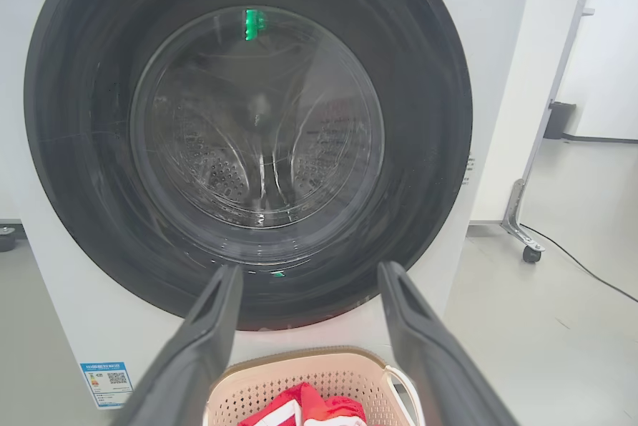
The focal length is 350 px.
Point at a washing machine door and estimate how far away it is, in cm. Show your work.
Location: (74, 175)
Opposite edges: (29, 145), (468, 145)
Span in pixels = 468 - 29 = 439 px
Actual span: about 38.1 cm
Depth = focal length * actual span / span in pixels = 350 * 38.1 / 439 = 30.4 cm
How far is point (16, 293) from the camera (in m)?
0.733
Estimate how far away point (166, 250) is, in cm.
36.2
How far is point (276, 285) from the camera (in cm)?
40.2
